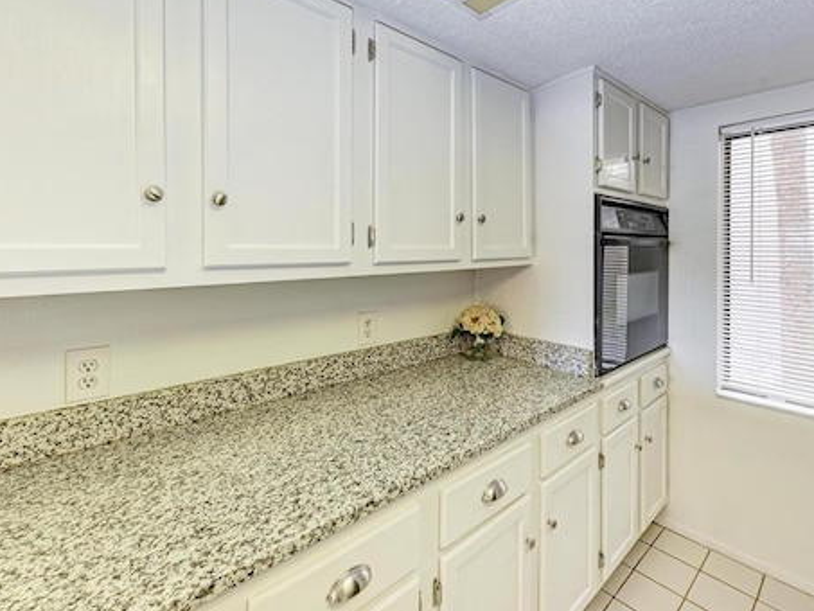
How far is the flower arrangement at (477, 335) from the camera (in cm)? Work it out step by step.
Endpoints: (477, 303), (477, 360)
Actual size ≈ 24.9 cm
Size in pixels = 360 - 303 = 57 px
Focal length ≈ 410 px
Depth = focal length × actual size / size in pixels = 410 × 24.9 / 57 = 179.1 cm
